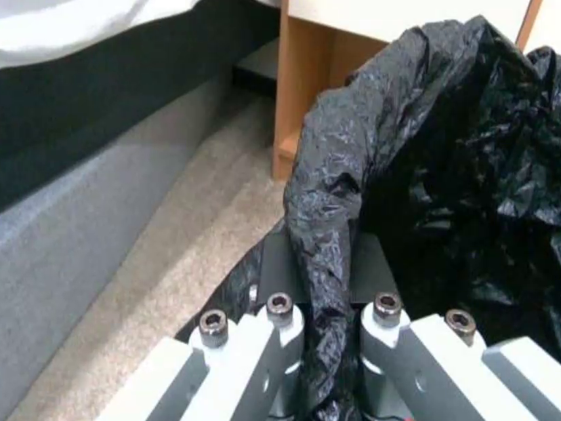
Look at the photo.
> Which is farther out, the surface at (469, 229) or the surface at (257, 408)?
surface at (469, 229)
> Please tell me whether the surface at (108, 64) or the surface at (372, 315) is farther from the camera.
surface at (108, 64)
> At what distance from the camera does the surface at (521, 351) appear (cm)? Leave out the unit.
7
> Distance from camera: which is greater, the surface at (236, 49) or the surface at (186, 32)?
surface at (236, 49)
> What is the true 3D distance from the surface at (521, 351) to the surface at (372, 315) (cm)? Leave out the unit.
4
